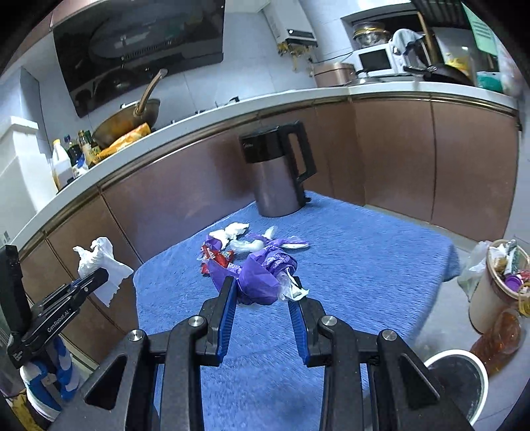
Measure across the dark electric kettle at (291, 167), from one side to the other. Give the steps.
Actual size ≈ 17.1 cm
Edge pixels: (252, 178), (314, 161)
Apparent size = √((314 − 252)² + (178 − 161)²) = 64 px
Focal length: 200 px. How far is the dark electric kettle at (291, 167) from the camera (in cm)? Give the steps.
Distance from the camera = focal length × actual size ÷ apparent size = 200 × 17.1 ÷ 64 = 53.4 cm
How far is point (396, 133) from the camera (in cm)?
74.7
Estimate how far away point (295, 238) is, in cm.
42.7
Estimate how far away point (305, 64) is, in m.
1.23
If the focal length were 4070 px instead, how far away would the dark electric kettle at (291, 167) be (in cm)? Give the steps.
Distance from the camera = focal length × actual size ÷ apparent size = 4070 × 17.1 ÷ 64 = 1087.5 cm
